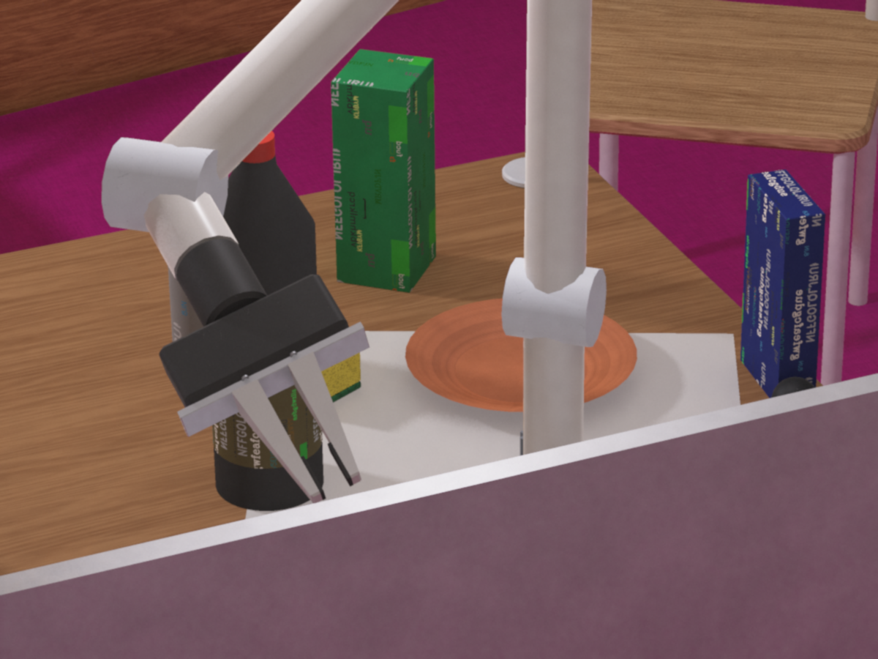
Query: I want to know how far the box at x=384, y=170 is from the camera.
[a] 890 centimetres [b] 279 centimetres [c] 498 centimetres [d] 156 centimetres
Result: [b] 279 centimetres
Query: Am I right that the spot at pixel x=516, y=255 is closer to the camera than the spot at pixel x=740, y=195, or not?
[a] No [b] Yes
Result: [b] Yes
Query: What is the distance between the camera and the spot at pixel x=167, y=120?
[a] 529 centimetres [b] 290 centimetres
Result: [a] 529 centimetres
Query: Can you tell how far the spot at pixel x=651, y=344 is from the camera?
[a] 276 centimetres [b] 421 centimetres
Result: [a] 276 centimetres
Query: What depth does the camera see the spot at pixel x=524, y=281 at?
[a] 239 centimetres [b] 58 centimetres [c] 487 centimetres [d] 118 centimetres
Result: [a] 239 centimetres
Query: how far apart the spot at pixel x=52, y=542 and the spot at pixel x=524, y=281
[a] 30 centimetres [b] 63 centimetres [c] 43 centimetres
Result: [c] 43 centimetres
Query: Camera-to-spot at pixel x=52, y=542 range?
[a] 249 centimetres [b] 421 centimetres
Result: [a] 249 centimetres
